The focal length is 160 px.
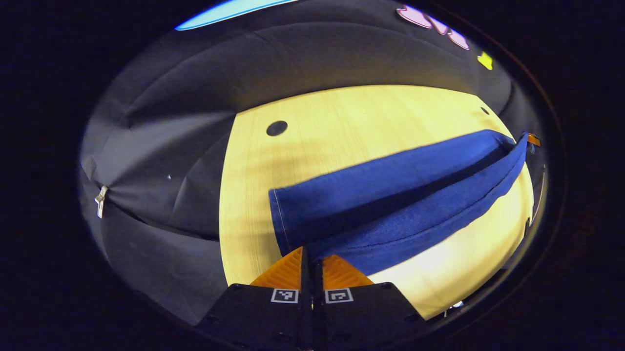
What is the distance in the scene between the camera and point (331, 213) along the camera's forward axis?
0.236 meters

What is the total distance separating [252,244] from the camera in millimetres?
237

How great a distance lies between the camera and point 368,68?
297 millimetres

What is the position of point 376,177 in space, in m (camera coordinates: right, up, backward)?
(0.109, 0.002, -0.248)

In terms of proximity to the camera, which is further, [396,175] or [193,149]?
[193,149]

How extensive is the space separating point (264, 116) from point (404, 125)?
1.173ft

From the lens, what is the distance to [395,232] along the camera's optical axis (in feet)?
0.624

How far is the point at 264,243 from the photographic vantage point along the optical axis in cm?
23.6

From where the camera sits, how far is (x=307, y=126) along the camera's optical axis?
0.339 meters

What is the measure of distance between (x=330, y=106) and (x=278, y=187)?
10.44 inches

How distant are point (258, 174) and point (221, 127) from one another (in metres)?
0.266

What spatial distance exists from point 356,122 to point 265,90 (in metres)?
0.256

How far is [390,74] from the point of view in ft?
1.034

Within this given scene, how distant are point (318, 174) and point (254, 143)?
0.183 m

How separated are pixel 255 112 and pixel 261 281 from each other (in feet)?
1.476

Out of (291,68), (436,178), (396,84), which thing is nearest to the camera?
(436,178)

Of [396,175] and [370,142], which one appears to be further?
[370,142]

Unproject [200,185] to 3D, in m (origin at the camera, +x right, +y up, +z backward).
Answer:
(-0.392, -0.028, -0.447)

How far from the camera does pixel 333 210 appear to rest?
238 millimetres

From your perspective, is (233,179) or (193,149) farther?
(193,149)

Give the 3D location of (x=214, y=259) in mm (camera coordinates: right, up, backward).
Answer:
(-415, -388, -486)

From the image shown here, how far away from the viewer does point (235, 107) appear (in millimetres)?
372

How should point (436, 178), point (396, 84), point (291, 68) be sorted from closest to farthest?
point (436, 178) → point (291, 68) → point (396, 84)
